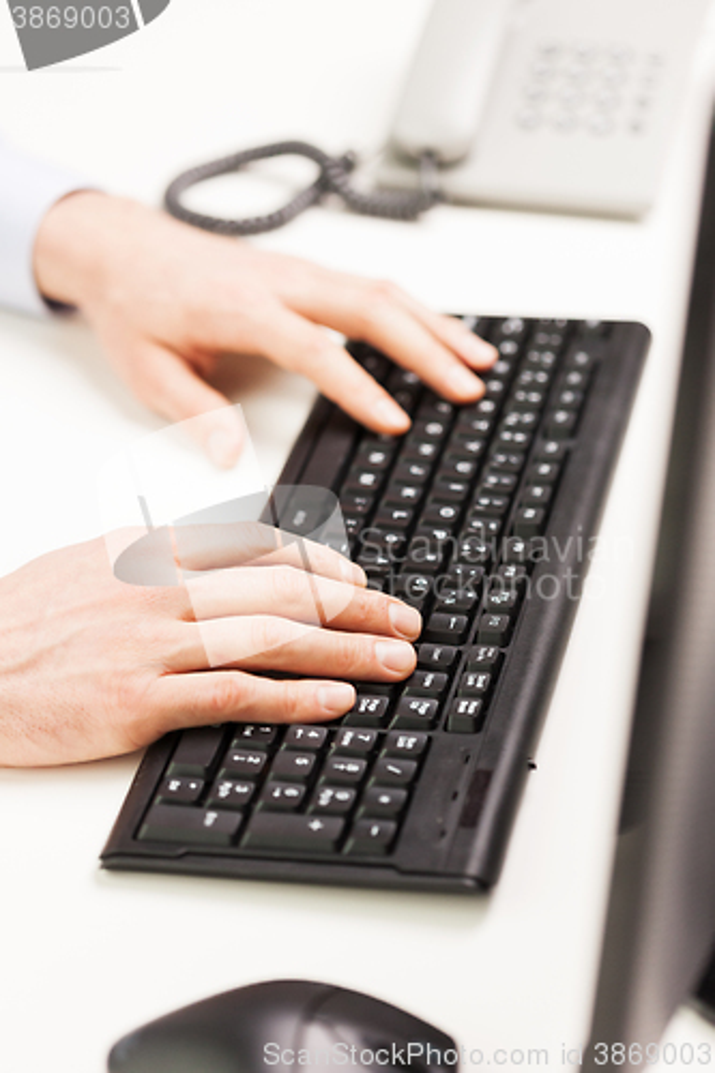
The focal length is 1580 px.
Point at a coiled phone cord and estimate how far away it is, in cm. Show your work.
Location: (310, 196)
Endpoints: (164, 196), (436, 187)
Size in pixels = √((436 − 164)² + (196 − 187)²) = 272 px
True size ≈ 17.4 cm
Distance = focal length × true size / size in pixels = 1580 × 17.4 / 272 = 101.1 cm
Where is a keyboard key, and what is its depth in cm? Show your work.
Location: (190, 825)
Endpoints: (142, 825), (239, 827)
Size in pixels = √((239 − 142)² + (827 − 825)²) = 97 px
True size ≈ 3.9 cm
Distance = focal length × true size / size in pixels = 1580 × 3.9 / 97 = 63.5 cm
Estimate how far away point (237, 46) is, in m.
1.194
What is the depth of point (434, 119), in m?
0.988
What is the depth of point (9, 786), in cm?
69.4
